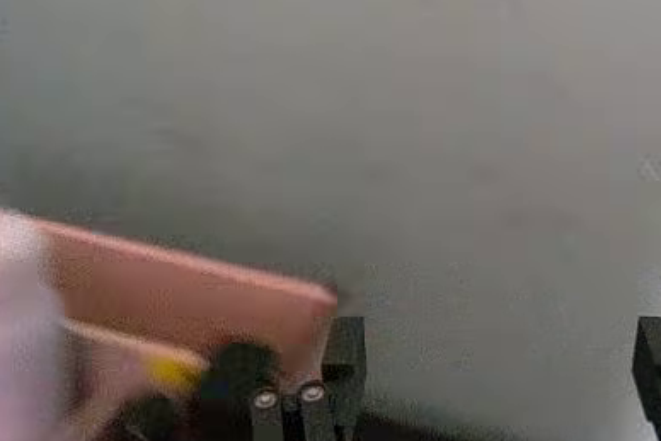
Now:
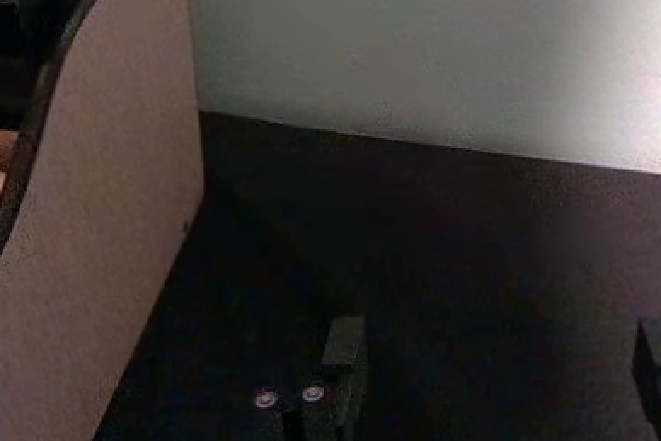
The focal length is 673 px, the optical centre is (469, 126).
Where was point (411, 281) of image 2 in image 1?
out of view
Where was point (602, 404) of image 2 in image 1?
out of view
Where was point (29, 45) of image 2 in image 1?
[243, 430]
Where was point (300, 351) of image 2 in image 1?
out of view
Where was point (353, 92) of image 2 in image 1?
[449, 394]
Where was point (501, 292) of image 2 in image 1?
out of view
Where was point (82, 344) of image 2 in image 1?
out of view
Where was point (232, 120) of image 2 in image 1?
hidden
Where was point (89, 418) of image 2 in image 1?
out of view
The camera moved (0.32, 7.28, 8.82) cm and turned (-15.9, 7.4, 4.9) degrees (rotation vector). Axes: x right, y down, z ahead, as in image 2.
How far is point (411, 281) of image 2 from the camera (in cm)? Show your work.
Same point in image 1: out of view, so can't triangulate
Depth by eye: about 29.8 cm
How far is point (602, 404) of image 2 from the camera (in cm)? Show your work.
Same point in image 1: out of view, so can't triangulate
Depth by eye: about 26.6 cm
